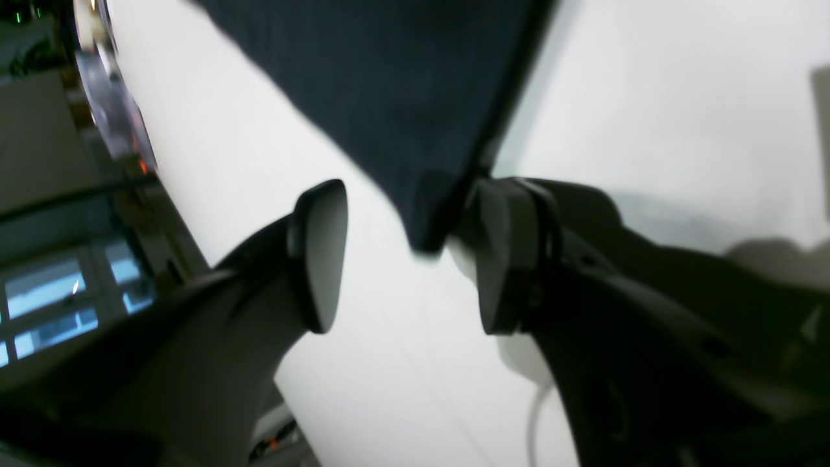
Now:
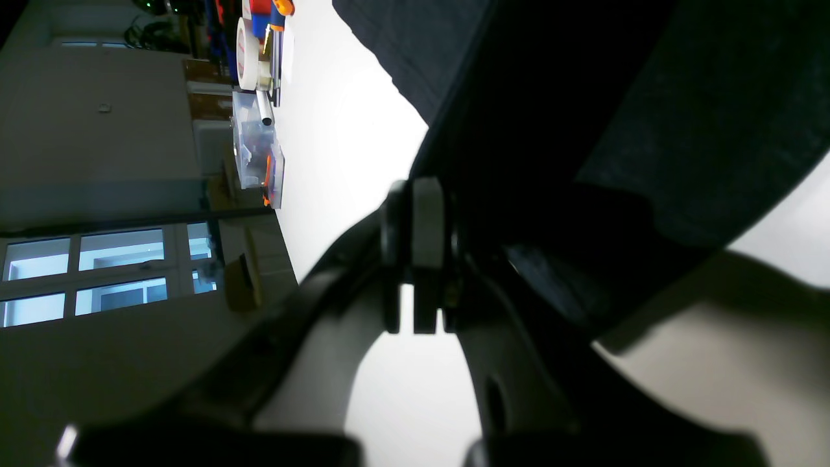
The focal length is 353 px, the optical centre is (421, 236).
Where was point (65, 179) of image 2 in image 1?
out of view
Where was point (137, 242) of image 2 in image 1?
[56, 277]
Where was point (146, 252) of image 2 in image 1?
[67, 285]
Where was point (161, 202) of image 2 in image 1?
[66, 229]
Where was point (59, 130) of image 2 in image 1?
out of view
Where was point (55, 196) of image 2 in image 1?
out of view
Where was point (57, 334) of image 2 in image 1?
out of view
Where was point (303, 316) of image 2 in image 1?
on the gripper
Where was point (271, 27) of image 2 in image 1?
out of view
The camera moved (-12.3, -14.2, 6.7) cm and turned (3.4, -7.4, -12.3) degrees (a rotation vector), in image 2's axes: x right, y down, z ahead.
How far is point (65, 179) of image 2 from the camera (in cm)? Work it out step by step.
Same point in image 1: out of view, so can't triangulate
Estimated depth ≈ 256.8 cm
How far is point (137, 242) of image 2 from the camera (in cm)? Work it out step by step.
Same point in image 1: (56, 277)
Lens distortion: too large to triangulate
Estimated depth ≈ 286.3 cm
